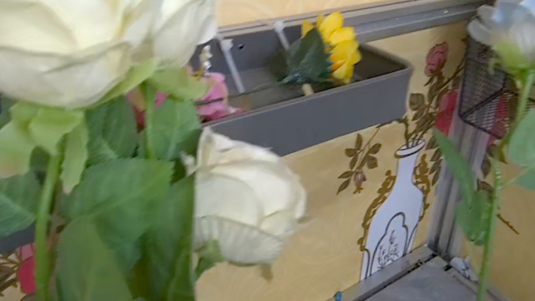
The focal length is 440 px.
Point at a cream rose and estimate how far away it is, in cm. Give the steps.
Position in the image: (248, 195)
Edges: (195, 181), (297, 228)
Span in pixels = sqrt((297 - 195)^2 + (228 - 181)^2) = 112 px
True span: about 5.5 cm
Depth = focal length * true span / span in pixels = 440 * 5.5 / 112 = 21.6 cm
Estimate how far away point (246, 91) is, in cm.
35.4
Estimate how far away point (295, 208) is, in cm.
21.8
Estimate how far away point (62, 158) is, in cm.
17.9
